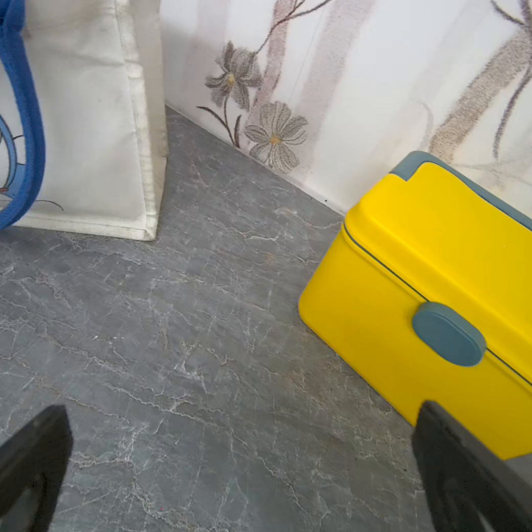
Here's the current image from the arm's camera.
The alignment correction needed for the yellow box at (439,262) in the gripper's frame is 14.0 centimeters to the right and 3.8 centimeters down.
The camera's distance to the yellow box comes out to 24.2 centimeters.
